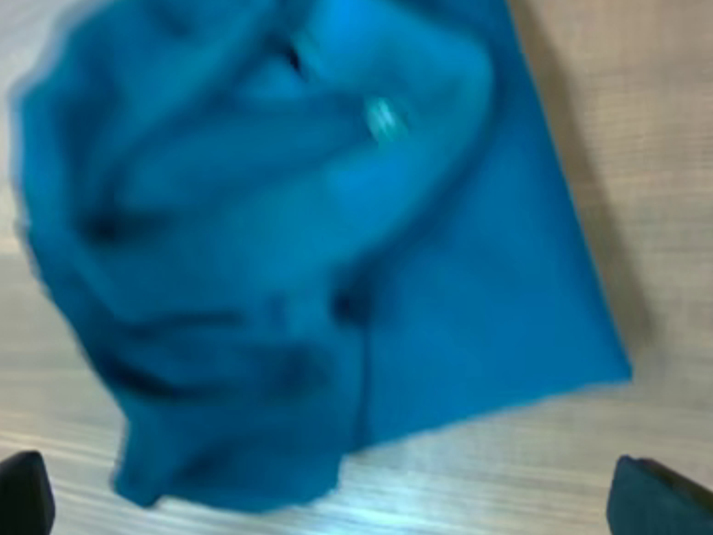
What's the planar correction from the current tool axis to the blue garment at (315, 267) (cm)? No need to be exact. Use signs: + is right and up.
[-1, -3]

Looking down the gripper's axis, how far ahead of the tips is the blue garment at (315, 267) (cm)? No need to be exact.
15

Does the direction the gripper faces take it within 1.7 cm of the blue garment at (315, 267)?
no

